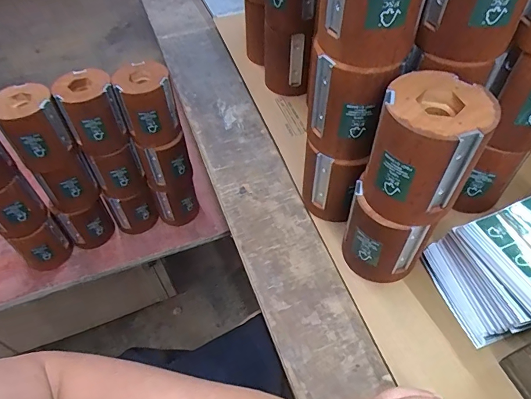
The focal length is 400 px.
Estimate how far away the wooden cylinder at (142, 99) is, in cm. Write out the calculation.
Endpoints: (134, 63), (159, 146)
Actual size ≈ 13.1 cm
Size in pixels = sqrt((159 - 134)^2 + (146 - 63)^2) = 87 px
Distance = focal length * actual size / size in pixels = 400 * 13.1 / 87 = 60.2 cm
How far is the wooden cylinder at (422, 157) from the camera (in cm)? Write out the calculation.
Endpoints: (455, 75), (394, 223)
Actual size ≈ 12.9 cm
Size in pixels = sqrt((455 - 394)^2 + (223 - 75)^2) = 160 px
Distance = focal length * actual size / size in pixels = 400 * 12.9 / 160 = 32.2 cm
